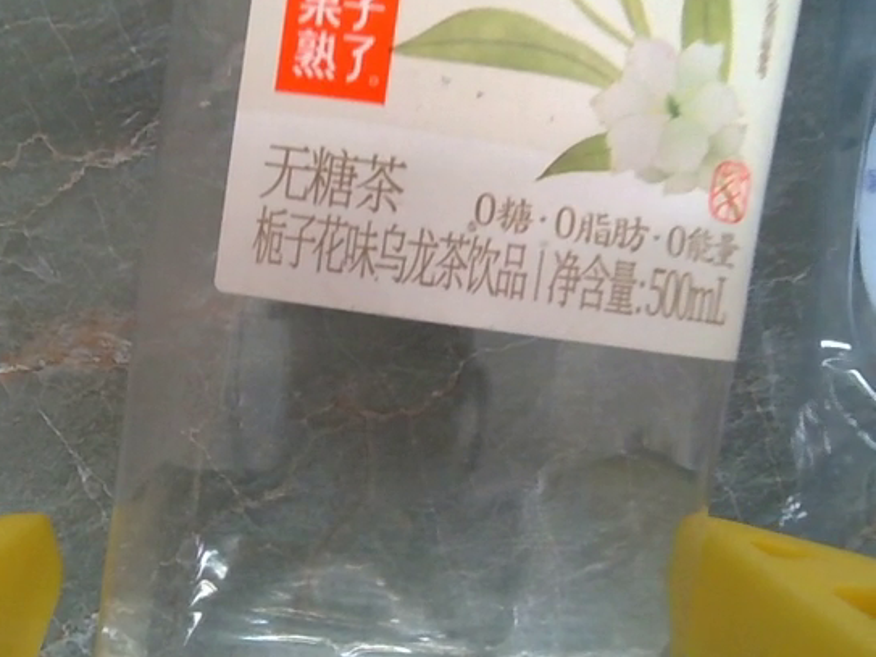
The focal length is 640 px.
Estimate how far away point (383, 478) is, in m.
0.115
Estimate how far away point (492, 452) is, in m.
0.115
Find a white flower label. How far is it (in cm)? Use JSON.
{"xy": [489, 163], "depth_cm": 6.0}
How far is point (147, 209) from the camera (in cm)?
11.0
